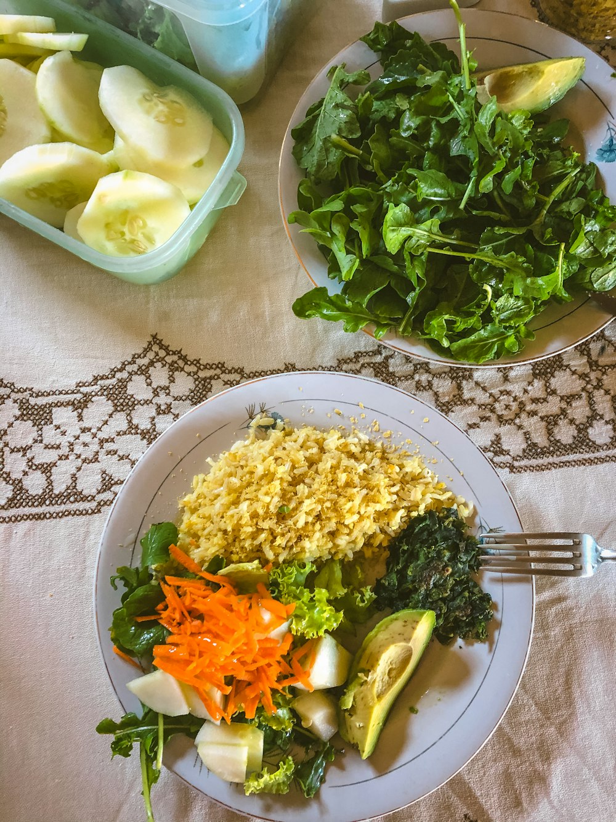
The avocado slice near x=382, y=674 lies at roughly 44.4 cm from the camera.
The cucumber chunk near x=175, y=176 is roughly 4.7 cm across.
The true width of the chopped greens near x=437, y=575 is 6.4 cm.
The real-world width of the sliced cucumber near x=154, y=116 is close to 4.2 cm.
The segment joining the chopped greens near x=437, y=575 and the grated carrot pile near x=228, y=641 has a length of 12.1 cm.
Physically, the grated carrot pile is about 9.7 cm in length.
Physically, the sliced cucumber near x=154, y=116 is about 7.4 cm in length.
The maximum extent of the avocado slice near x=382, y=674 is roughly 8.0 cm.
